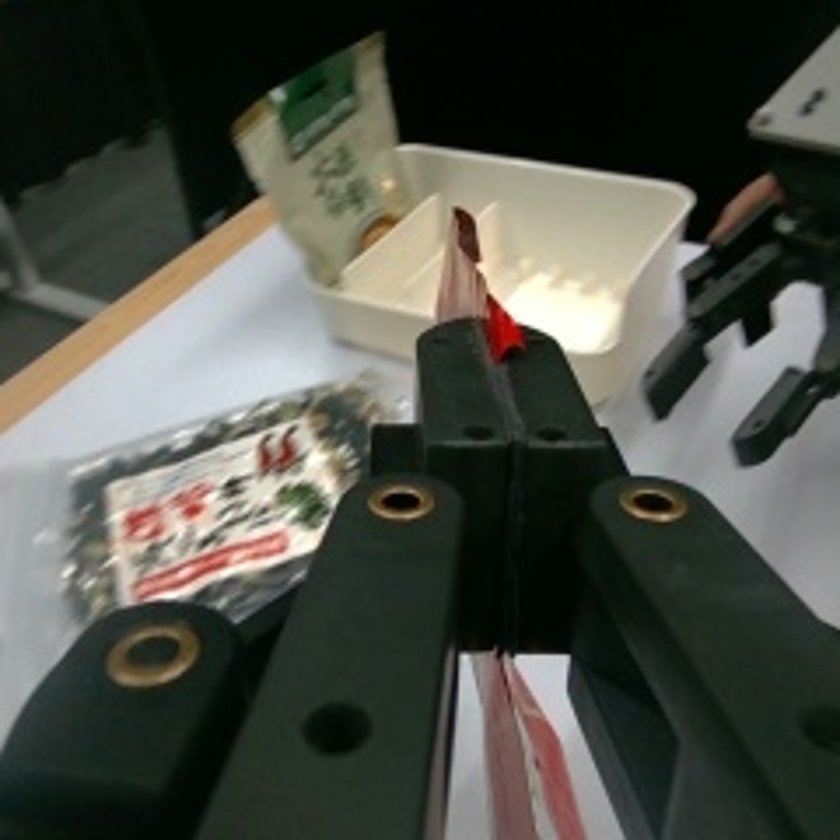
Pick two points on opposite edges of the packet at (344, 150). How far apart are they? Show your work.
Real size ≈ 12.4 cm
Opposite edges: (298, 77), (391, 226)
Size in the image = sqrt((391 - 298)^2 + (226 - 77)^2) = 176 px
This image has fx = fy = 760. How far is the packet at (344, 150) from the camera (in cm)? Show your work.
Distance from the camera = focal length * real size / size in the image = 760 * 12.4 / 176 = 53.5 cm
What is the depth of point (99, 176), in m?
2.47
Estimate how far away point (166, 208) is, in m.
2.26
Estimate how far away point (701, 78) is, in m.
0.81
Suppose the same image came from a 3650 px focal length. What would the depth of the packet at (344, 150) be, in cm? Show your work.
Distance from the camera = focal length * real size / size in the image = 3650 * 12.4 / 176 = 257.2 cm
